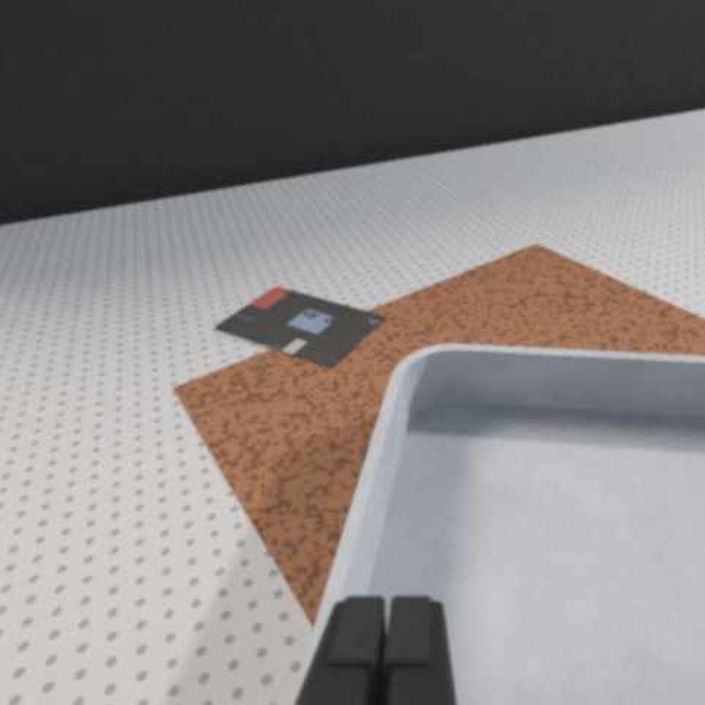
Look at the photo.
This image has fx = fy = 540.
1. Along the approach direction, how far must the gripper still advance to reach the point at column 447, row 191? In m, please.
0.405 m
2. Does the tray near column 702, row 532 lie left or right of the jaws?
right
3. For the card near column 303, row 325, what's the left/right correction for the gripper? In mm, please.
67 mm to the left
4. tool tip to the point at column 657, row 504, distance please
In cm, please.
13.0 cm
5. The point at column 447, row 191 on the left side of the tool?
no
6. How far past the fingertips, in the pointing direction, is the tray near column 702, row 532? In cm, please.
7.9 cm
